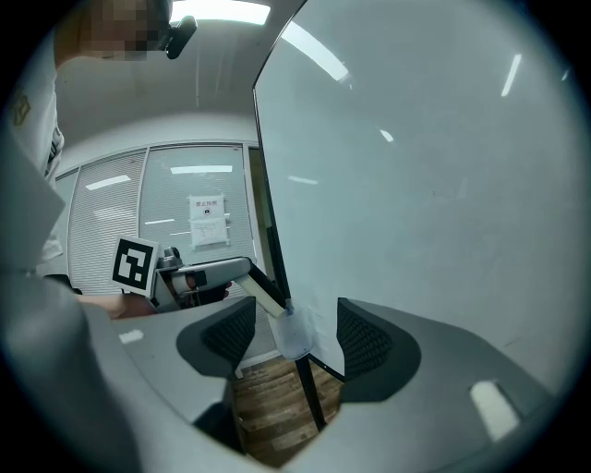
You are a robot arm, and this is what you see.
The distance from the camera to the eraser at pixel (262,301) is nineteen centimetres.
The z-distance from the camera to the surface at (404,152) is nine centimetres.
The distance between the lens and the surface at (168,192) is ninety-eight centimetres.
